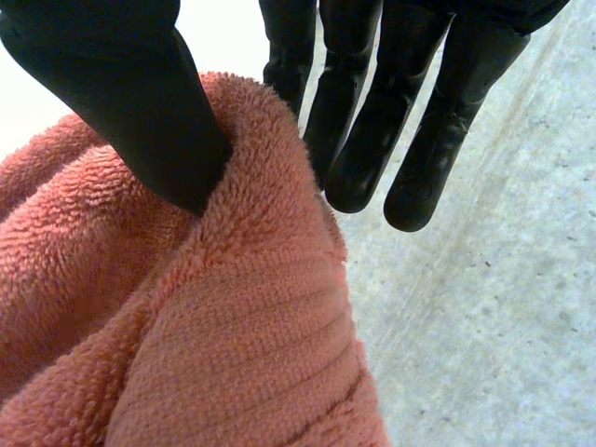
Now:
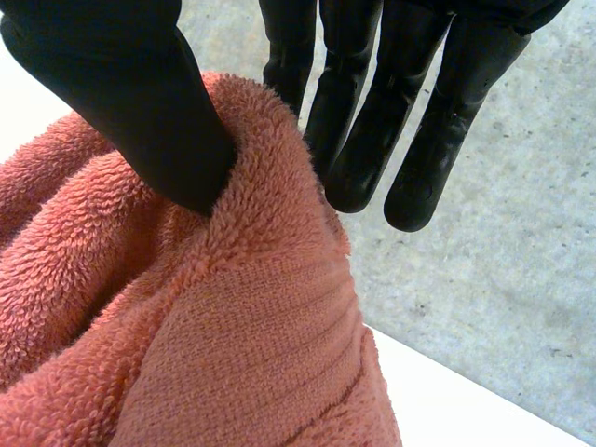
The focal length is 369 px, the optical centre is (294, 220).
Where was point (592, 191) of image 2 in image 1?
out of view
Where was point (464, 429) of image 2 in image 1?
out of view
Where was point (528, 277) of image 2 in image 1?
out of view
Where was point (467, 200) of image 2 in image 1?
[527, 391]
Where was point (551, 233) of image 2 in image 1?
out of view
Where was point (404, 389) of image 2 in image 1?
out of view
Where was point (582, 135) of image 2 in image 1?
out of view
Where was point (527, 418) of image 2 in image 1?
out of view
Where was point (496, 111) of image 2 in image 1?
[563, 301]
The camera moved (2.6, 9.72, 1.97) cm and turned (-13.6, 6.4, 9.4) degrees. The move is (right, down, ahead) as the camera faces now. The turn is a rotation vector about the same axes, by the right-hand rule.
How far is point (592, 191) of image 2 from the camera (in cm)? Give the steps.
Match in image 1: out of view, so can't triangulate
Estimated depth ≈ 53.2 cm
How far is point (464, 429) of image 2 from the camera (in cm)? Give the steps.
Match in image 1: out of view, so can't triangulate
Estimated depth ≈ 50.8 cm
